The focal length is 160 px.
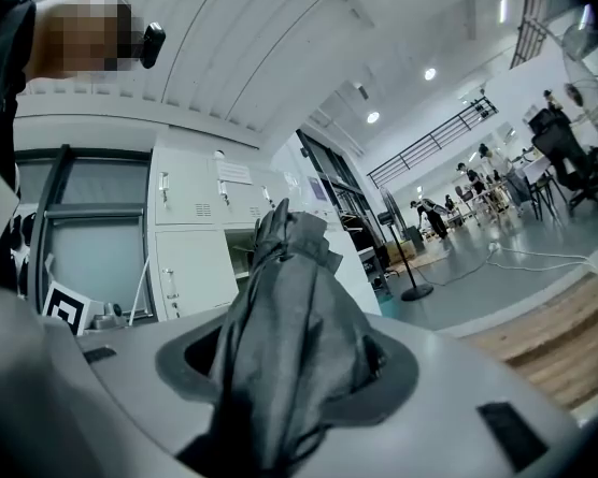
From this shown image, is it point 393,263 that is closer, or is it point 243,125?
point 243,125

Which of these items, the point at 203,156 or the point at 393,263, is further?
the point at 393,263

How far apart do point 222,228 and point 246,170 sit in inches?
18.89

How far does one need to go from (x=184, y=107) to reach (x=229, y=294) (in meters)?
1.940

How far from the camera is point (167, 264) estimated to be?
48.1 cm

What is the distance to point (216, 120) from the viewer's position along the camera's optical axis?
4.864ft

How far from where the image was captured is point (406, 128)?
14.215ft

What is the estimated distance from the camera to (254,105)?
4.908ft

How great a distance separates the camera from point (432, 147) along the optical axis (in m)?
4.000

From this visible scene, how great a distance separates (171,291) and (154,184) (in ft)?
1.512

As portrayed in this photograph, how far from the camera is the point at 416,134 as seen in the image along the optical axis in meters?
4.168

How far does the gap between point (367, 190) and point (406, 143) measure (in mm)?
2185

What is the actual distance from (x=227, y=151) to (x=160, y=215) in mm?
1374

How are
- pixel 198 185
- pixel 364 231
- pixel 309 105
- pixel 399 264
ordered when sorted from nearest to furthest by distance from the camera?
1. pixel 198 185
2. pixel 309 105
3. pixel 364 231
4. pixel 399 264

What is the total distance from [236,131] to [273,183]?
3.911 feet

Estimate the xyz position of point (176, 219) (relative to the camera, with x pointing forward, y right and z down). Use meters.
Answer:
(0.560, -0.497, -0.074)

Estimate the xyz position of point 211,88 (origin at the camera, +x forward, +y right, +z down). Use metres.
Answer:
(1.121, -0.873, -1.521)

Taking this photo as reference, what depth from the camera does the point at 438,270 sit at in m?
2.095

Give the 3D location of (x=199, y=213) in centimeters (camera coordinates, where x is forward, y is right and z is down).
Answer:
(64.1, -44.1, -11.1)

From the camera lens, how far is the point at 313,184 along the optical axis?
8.763 ft

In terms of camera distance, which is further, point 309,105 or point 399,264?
point 399,264

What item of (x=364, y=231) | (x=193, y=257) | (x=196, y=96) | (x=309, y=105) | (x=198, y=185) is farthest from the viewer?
(x=364, y=231)

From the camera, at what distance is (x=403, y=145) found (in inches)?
180.69
